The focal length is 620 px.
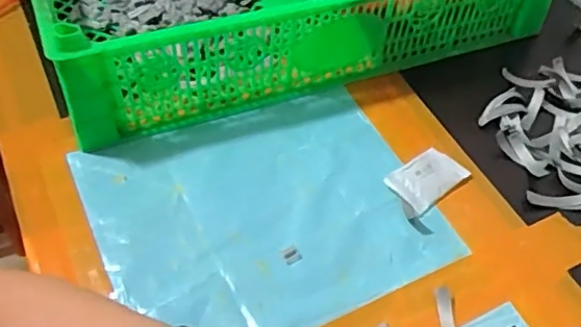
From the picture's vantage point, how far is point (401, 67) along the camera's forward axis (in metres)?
0.596

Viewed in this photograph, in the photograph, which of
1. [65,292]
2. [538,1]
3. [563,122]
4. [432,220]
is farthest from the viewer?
[538,1]

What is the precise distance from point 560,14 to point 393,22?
8.58 inches

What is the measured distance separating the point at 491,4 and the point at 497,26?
3.3cm

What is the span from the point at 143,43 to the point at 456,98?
0.281m

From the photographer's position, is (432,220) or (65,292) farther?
(432,220)

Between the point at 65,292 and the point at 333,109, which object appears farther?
the point at 333,109

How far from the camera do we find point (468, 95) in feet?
1.833

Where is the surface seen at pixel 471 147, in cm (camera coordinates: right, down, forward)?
(15.5, -1.4, 53.1)

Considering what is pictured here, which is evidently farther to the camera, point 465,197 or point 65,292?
point 465,197

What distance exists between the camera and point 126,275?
0.424 meters

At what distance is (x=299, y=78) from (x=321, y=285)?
20.7cm

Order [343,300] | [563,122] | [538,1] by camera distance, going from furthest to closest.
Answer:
[538,1] > [563,122] > [343,300]

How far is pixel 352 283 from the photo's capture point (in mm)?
430

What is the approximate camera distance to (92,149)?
0.498 m

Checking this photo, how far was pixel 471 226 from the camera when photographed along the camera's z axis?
0.469m

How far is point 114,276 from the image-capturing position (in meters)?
0.426

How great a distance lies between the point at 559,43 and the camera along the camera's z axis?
62.0cm

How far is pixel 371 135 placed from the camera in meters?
0.530

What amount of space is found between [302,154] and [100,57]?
17.4cm

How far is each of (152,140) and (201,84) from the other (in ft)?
0.205

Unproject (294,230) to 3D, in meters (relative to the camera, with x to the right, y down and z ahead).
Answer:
(0.003, 0.050, 0.458)

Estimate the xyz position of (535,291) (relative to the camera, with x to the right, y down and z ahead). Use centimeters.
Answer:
(17.2, 9.0, 43.5)
